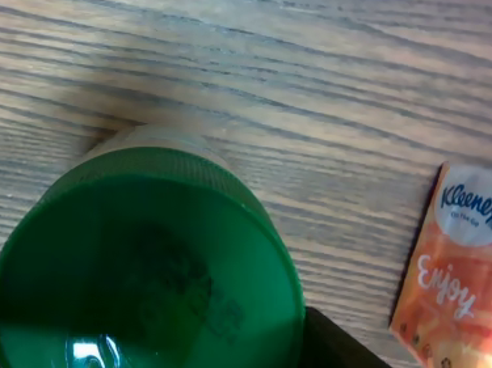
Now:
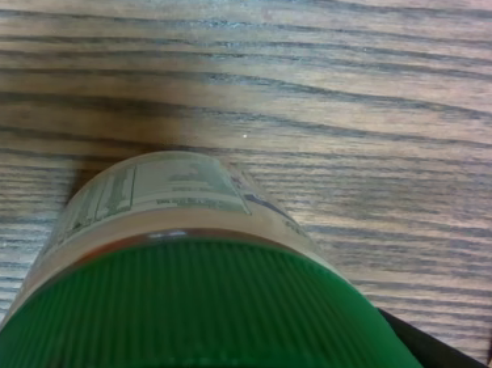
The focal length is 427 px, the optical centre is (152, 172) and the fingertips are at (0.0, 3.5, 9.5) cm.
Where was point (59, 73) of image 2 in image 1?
[100, 69]
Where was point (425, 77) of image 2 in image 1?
[353, 104]
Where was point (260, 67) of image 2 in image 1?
[240, 83]
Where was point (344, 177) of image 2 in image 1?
[292, 168]
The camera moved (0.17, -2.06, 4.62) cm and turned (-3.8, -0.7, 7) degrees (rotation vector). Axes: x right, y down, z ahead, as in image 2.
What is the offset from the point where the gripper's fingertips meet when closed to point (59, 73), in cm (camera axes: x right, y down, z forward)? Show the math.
Same point in image 1: (100, 69)
Lens distortion: small
With the camera's turn undone = (100, 69) rotated by (3.8, 0.7, -7) degrees = (90, 46)
Disparity in x = 90 - 59 = 31 px
Pixels from centre = 90 - 152 = -62 px
Depth = (focal length * move right - pixels from centre * move ahead) / disparity = (427 * 0.17 - (-62) * 4.62) / 31 = (72.59 - (-286.44)) / 31 = 359.03 / 31 = 11.6 cm
Right of the camera = (x - centre x) * depth / focal length = (59 - 152) * 11.6 / 427 = -2.5 cm
Down from the camera = (y - centre y) * depth / focal length = (73 - 172) * 11.6 / 427 = -2.7 cm
Offset = (right, down, depth) - fingertips = (-2.5, -2.7, 11.6) - (0.0, 3.5, 9.5) = (-2.5, -6.2, 2.1) cm
Would closing now pinch that exact spot? no
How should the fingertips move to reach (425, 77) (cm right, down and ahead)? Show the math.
Same point in image 1: (353, 104)
Lens distortion: small
With the camera's turn undone = (353, 104) rotated by (3.8, 0.7, -7) degrees = (351, 49)
Disparity in x = 351 - 425 = -74 px
Pixels from centre = 351 - 152 = 199 px
Depth = (focal length * move right - pixels from centre * move ahead) / disparity = (427 * 0.17 - 199 * 4.62) / (-74) = (72.59 - 919.38) / (-74) = -846.79 / (-74) = 11.4 cm
Right of the camera = (x - centre x) * depth / focal length = (425 - 152) * 11.4 / 427 = 7.3 cm
Down from the camera = (y - centre y) * depth / focal length = (77 - 172) * 11.4 / 427 = -2.5 cm
Offset = (right, down, depth) - fingertips = (7.3, -2.5, 11.4) - (0.0, 3.5, 9.5) = (7.3, -6.0, 1.9) cm
Would closing now pinch that exact spot? no
